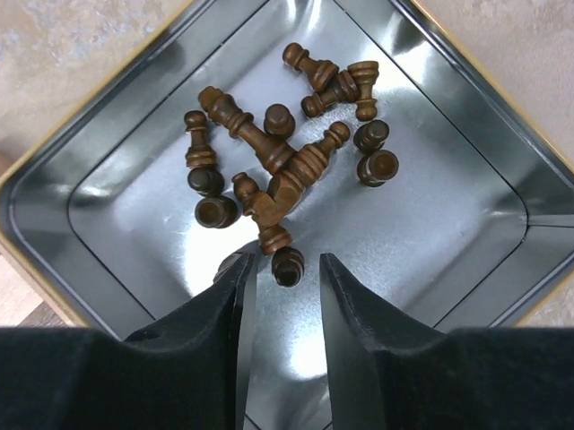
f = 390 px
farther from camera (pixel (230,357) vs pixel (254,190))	pixel (254,190)
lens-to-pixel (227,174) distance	20.1cm
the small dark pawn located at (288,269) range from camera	17.5cm
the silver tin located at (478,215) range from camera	19.9cm
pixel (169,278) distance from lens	20.3cm
